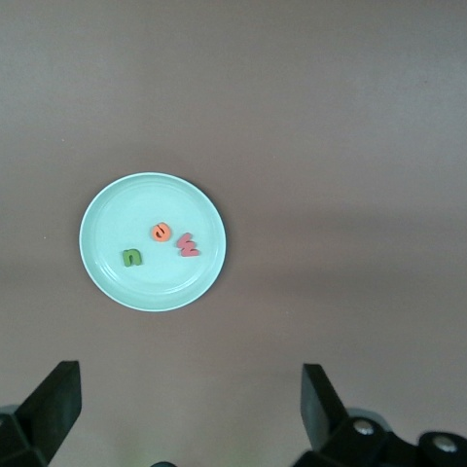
> How far to the left or right of where the gripper is pointing is the blue plate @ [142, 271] (inches)?
3.8 left
> Is the gripper going to be short of the blue plate even after moving 21 in in the direction it points?
no
